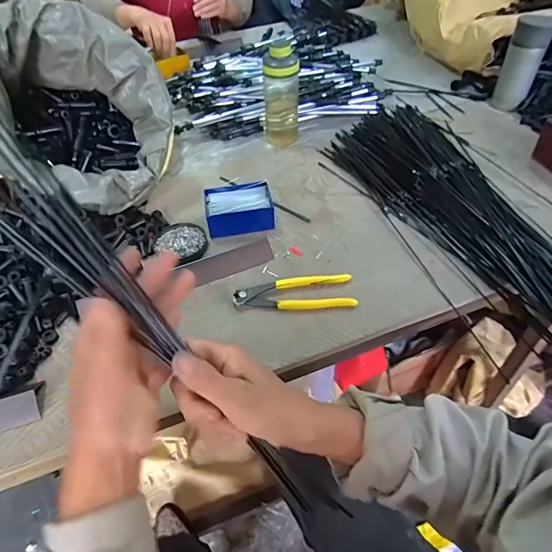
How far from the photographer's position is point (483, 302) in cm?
54.1

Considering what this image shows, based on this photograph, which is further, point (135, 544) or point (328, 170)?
point (328, 170)

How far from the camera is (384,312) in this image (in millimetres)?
540

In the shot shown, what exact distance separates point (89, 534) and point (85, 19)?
2.340 feet

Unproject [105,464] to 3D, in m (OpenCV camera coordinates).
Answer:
(-0.106, 0.117, 0.248)

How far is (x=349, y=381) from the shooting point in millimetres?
956

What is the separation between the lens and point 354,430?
31.9 centimetres

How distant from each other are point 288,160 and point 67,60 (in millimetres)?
433

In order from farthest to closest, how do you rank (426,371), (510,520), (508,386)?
1. (426,371)
2. (508,386)
3. (510,520)

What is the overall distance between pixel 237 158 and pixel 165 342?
617 mm

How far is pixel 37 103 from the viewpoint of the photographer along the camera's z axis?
73.2cm

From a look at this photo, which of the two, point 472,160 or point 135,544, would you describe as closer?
point 135,544

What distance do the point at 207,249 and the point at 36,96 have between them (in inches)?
19.03

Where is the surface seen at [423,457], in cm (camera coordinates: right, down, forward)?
(11.5, 14.1, 32.2)

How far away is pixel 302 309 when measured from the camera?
54.6 centimetres

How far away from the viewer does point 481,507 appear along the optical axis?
1.050ft

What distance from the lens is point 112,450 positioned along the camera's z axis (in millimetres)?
250

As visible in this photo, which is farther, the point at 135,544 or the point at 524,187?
the point at 524,187

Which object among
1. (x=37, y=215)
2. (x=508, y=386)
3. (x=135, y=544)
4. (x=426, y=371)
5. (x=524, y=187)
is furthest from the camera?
(x=426, y=371)

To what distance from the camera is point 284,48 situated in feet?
2.48

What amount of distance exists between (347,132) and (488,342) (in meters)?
0.68

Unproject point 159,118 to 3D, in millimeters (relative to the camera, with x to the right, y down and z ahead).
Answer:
(-197, -266, 662)

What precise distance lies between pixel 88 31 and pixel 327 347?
62.7 centimetres
